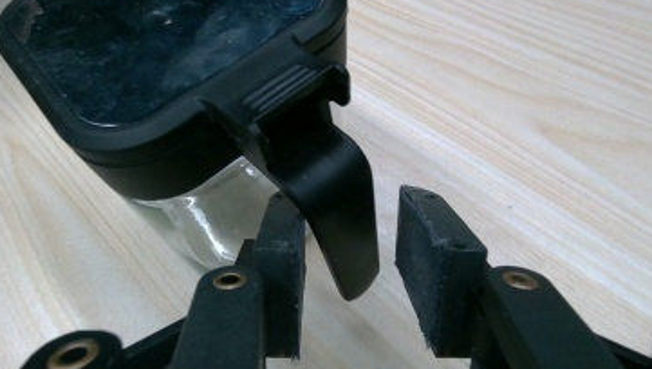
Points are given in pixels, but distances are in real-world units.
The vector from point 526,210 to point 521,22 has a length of 12.0 centimetres.
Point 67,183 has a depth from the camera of 17.8 centimetres.
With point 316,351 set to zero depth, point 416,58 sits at 7.6 centimetres.
